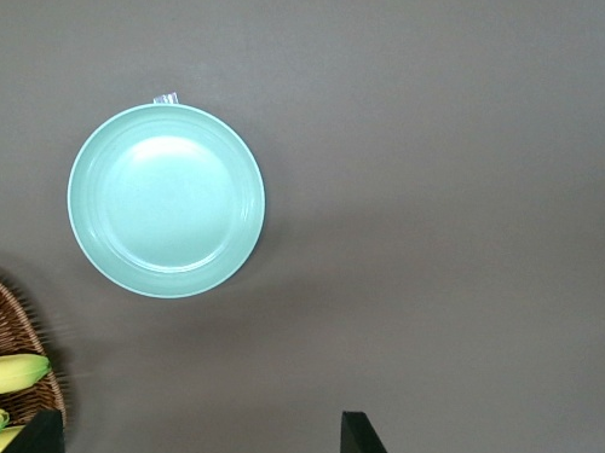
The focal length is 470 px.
[request] How far away along the pointing direction is the brown wicker basket @ (5,332) from the gripper fingertips? Round it. Reply in plain English.
[reply] Projected onto the approach axis, the distance from the fingertips to the brown wicker basket @ (5,332) comes to 34cm.
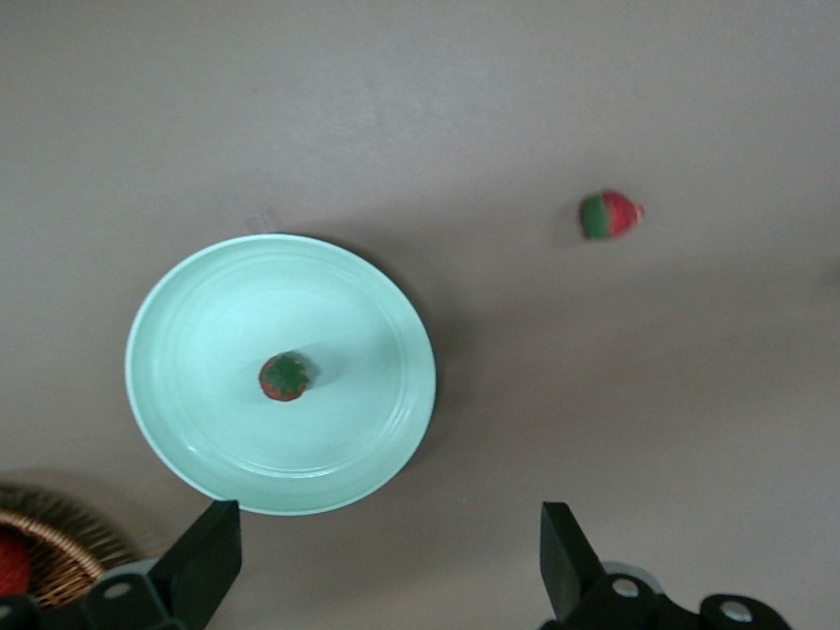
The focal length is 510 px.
[request] How far away along the pointing direction is the strawberry @ (284,379) from the gripper fingertips? Round it. Reply in plain English.
[reply] Projected onto the approach axis, the distance from the fingertips to the strawberry @ (284,379) comes to 16cm.
